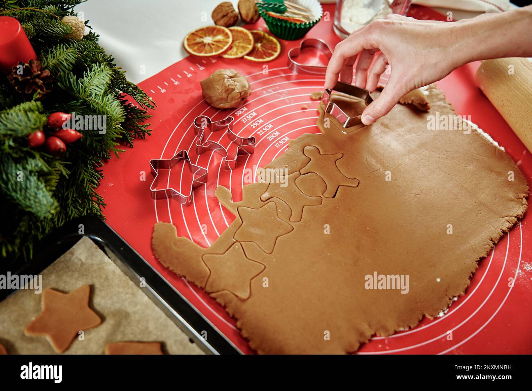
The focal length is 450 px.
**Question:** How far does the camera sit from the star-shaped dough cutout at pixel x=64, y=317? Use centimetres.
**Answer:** About 33.3 centimetres.

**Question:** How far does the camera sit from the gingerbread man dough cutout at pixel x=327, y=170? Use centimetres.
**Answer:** About 42.6 centimetres.

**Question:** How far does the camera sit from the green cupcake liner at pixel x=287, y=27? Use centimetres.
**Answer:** About 52.7 centimetres.

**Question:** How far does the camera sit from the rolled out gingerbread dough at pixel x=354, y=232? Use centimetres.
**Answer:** About 39.1 centimetres.

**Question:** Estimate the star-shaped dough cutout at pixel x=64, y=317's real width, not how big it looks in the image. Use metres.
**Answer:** About 0.054 metres.

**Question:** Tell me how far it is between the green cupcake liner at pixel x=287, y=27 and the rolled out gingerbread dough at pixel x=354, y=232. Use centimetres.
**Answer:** About 26.9 centimetres.

